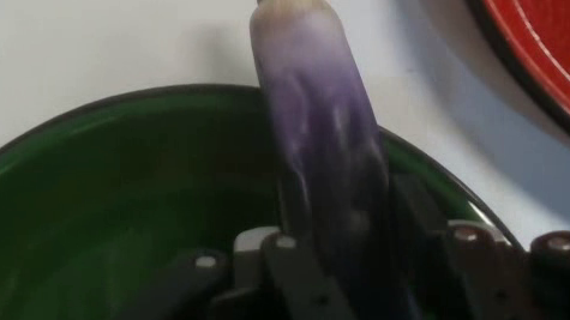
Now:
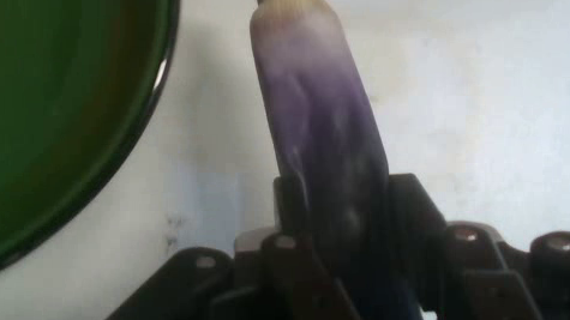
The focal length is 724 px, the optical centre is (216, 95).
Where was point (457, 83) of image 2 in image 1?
out of view
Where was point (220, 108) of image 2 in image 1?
out of view
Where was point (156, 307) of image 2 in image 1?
on the gripper
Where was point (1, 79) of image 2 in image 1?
out of view
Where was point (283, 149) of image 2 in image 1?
moved
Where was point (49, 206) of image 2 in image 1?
out of view
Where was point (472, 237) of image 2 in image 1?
on the gripper
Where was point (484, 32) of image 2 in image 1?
out of view
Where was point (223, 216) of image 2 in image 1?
out of view
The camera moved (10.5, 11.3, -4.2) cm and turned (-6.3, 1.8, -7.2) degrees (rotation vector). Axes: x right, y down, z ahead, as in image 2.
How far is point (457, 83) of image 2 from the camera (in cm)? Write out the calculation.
In image 1: out of view, so can't triangulate
Depth by eye ≈ 29.1 cm
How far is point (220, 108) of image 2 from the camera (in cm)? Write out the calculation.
In image 1: out of view, so can't triangulate
Depth by eye ≈ 28.1 cm
